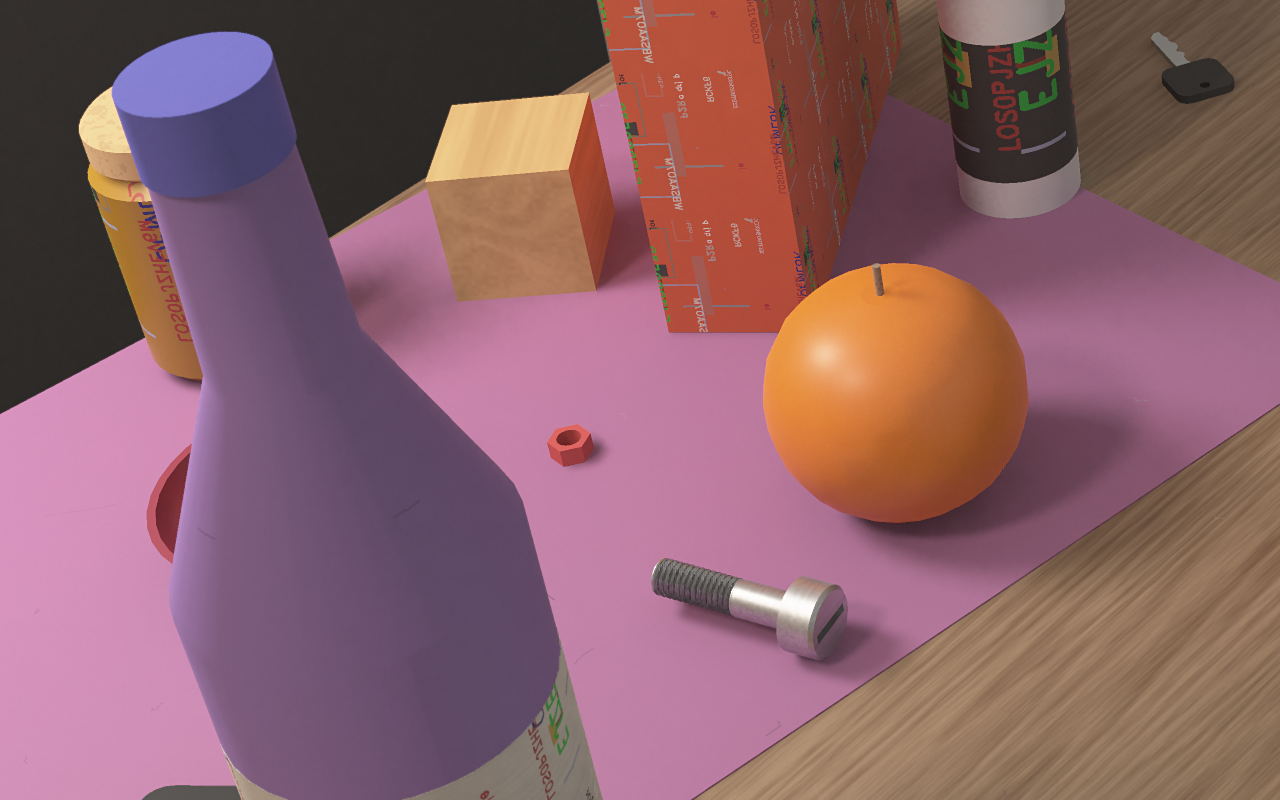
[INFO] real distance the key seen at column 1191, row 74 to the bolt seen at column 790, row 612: 336 millimetres.
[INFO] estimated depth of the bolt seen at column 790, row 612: 744 millimetres.
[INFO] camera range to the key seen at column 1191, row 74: 972 millimetres.
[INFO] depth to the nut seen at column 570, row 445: 849 millimetres.
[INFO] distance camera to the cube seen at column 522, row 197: 911 millimetres.
